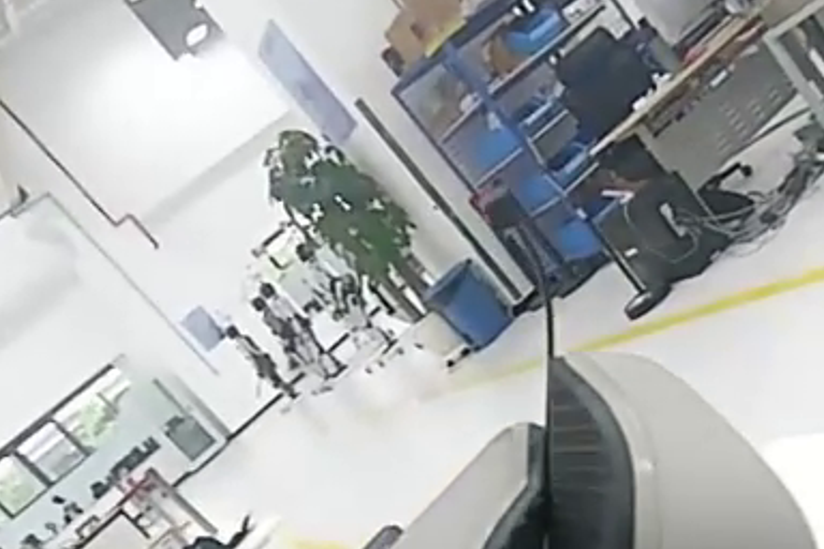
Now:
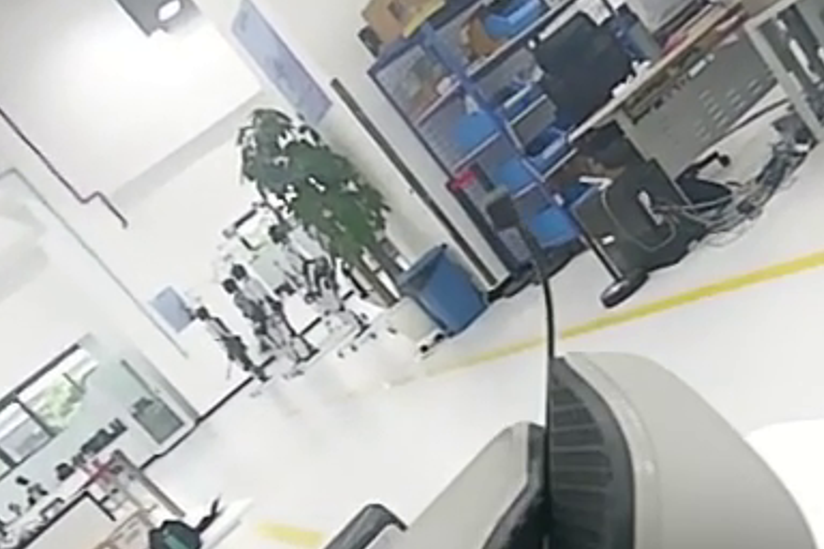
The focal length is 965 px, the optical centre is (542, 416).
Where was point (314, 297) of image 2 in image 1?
[341, 314]
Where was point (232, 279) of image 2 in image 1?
[261, 298]
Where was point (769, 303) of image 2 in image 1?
[793, 312]
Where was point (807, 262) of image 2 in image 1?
out of view
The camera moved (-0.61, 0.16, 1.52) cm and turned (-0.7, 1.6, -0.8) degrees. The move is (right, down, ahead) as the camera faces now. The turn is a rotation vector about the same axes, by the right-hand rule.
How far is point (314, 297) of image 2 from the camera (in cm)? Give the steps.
In image 1: (341, 314)
Lens distortion: small
With the camera's turn undone = (341, 314) rotated by (0.7, -1.6, 0.8) degrees = (314, 298)
Shift in y = 298 - 297 = 1 px, too small to triangulate
Estimated depth ≈ 625.5 cm
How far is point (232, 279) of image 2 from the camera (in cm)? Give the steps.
In image 1: (261, 298)
Lens distortion: small
With the camera's turn undone = (261, 298) rotated by (0.7, -1.6, 0.8) degrees = (233, 281)
Shift in y = 281 - 279 = 2 px, too small to triangulate
Estimated depth ≈ 650.2 cm
